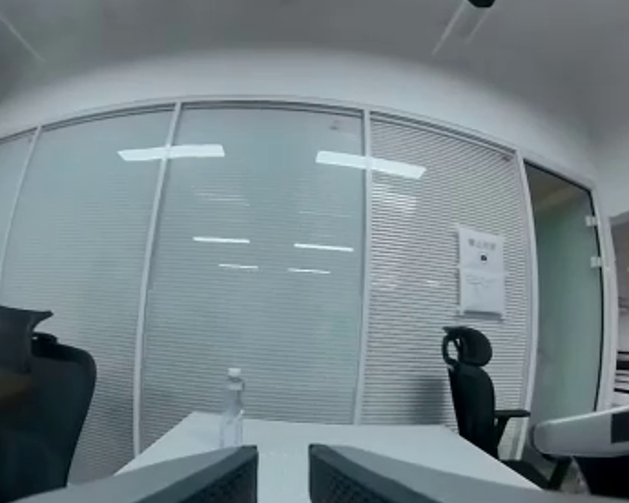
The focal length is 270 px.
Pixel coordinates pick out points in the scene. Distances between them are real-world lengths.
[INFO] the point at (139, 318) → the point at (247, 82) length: 1.512 meters
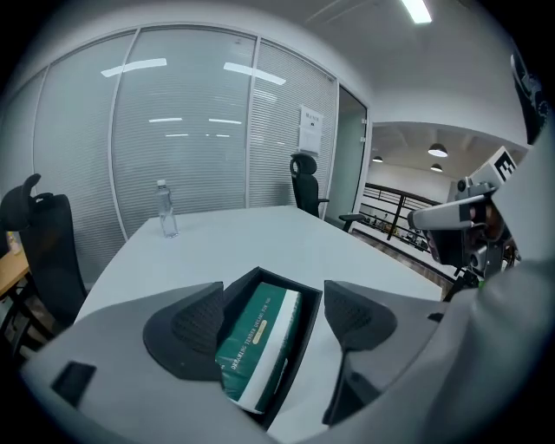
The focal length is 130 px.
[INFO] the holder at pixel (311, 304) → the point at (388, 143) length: 3.206 meters
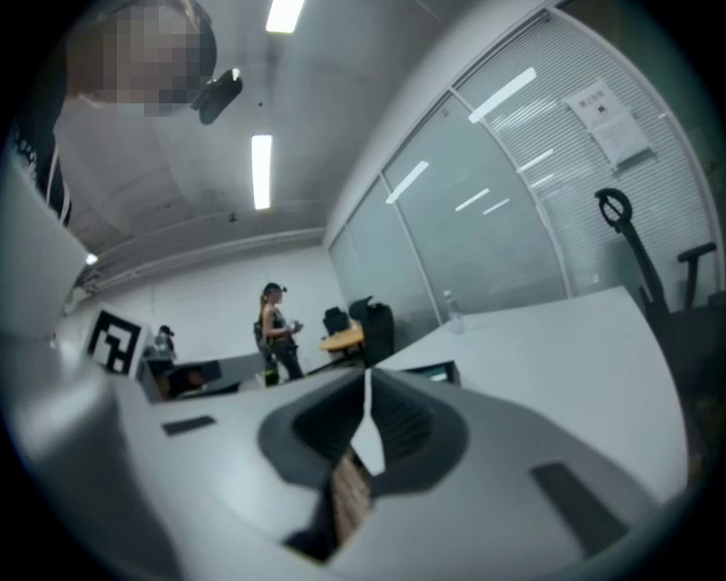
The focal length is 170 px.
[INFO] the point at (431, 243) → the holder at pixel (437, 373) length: 1.304 meters
